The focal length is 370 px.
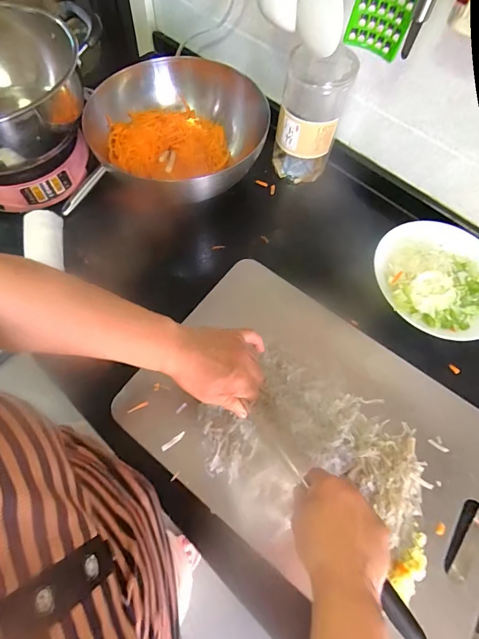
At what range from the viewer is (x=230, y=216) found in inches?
25.41

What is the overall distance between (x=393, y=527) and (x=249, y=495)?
0.162 m

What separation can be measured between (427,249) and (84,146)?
566 millimetres

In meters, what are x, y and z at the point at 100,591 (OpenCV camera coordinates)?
(-0.076, 0.144, 0.219)

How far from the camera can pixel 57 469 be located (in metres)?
0.238

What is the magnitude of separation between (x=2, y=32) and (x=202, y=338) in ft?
2.121

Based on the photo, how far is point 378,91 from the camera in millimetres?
507

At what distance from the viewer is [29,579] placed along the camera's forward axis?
0.633 feet

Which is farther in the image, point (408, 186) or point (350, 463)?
point (408, 186)

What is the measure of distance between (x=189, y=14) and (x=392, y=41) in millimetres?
437

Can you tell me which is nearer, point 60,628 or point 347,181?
point 60,628

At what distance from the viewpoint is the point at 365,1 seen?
1.180 feet

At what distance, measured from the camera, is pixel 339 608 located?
290 millimetres

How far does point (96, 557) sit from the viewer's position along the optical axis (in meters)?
0.227

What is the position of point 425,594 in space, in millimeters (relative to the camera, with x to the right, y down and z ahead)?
(197, 284, 430)

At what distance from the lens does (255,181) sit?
0.627 metres

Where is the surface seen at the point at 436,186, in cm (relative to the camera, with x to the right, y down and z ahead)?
(31.9, -22.2, 56.9)

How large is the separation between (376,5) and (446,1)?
0.298 ft

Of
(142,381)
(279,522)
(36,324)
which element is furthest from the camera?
(142,381)

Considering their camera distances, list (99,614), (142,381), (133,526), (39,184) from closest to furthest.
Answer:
(99,614)
(133,526)
(142,381)
(39,184)

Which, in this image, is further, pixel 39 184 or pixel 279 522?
pixel 39 184

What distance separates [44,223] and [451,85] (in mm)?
604

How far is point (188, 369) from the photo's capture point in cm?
35.9
